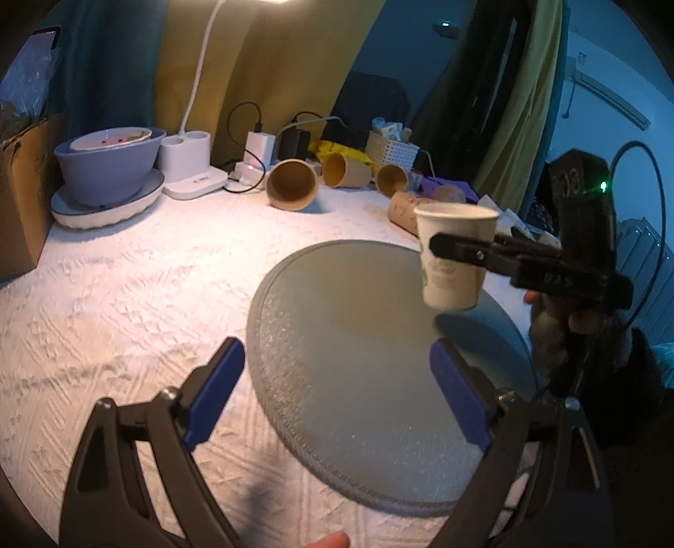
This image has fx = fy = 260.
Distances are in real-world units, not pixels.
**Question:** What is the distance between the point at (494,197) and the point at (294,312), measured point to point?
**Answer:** Around 1219mm.

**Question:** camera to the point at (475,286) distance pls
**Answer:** Around 187mm.

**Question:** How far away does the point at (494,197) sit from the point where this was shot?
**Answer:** Around 1037mm.

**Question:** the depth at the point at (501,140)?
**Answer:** Around 896mm.

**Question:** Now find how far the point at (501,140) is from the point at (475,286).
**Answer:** Around 1154mm.

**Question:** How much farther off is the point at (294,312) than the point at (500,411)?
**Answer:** Around 146mm.

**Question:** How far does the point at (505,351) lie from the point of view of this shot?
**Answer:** Around 236mm.

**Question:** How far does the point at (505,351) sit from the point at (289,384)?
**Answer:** Around 236mm.

